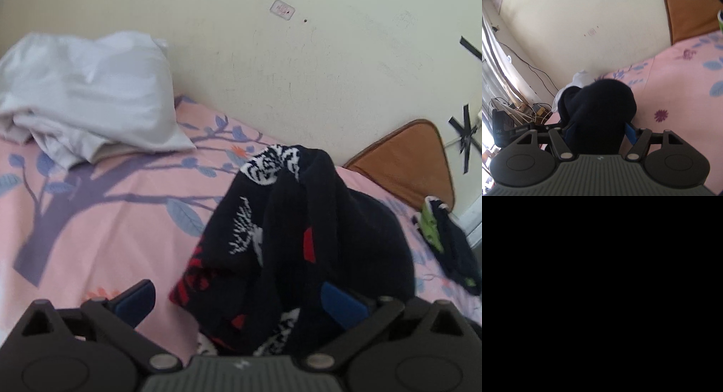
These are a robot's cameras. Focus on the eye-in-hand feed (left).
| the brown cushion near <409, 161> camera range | 487 millimetres |
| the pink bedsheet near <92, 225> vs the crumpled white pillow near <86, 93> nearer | the pink bedsheet |
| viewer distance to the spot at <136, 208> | 204 millimetres |
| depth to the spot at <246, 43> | 364 millimetres |
